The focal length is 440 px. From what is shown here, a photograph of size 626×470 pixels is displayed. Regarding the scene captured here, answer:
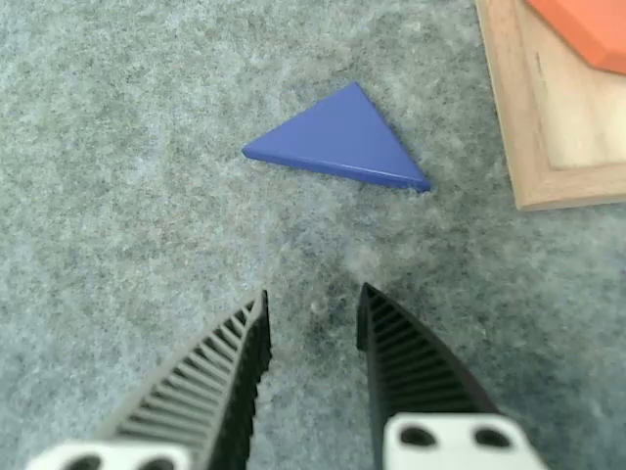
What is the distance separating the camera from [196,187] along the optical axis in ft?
0.567

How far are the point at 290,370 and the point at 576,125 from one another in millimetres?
128

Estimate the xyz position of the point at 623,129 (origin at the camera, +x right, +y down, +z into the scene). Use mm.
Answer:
(107, -33, 148)

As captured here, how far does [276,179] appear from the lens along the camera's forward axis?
168 mm

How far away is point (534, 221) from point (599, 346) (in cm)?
4.3

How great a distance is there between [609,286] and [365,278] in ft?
0.252

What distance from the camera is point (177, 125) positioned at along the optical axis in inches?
7.14

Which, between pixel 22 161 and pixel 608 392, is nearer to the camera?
pixel 608 392

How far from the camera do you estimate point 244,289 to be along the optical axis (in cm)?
16.1

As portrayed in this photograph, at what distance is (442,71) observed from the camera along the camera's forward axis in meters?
0.169

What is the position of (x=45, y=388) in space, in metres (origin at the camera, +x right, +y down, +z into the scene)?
(-0.095, 0.058, 0.164)

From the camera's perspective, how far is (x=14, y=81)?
0.201 metres

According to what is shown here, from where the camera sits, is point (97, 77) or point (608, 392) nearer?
point (608, 392)

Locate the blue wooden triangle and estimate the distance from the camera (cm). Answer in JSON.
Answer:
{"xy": [337, 142], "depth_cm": 16.1}

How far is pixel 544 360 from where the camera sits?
0.139 meters

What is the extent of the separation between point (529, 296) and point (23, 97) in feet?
0.719

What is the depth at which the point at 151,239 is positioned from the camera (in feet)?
0.559
